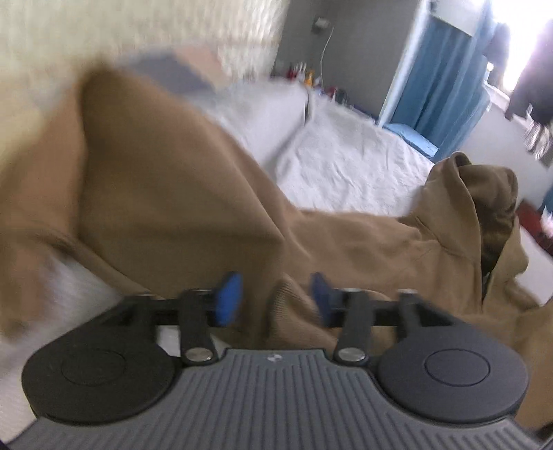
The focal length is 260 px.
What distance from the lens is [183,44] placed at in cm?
54.9

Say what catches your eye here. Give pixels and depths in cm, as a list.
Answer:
- white bed sheet (353, 167): 54.6 cm

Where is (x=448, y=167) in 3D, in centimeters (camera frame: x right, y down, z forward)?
(38.2, -11.5, 47.4)

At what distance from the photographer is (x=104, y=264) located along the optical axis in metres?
0.188

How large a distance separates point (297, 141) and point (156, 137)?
36.2 centimetres

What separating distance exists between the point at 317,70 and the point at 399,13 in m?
0.578

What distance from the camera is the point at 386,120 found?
1.481 metres

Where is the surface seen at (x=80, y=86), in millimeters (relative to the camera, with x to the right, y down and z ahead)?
(-187, -127, 172)

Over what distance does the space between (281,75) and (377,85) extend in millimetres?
507

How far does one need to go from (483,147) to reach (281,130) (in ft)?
7.151

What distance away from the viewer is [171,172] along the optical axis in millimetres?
200

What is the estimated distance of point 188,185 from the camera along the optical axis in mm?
202

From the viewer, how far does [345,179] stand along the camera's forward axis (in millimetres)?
503

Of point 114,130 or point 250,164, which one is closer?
point 114,130

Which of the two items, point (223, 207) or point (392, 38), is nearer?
point (223, 207)

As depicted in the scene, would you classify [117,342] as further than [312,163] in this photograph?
No

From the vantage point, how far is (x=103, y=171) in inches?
7.58

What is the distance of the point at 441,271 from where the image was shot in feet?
1.171
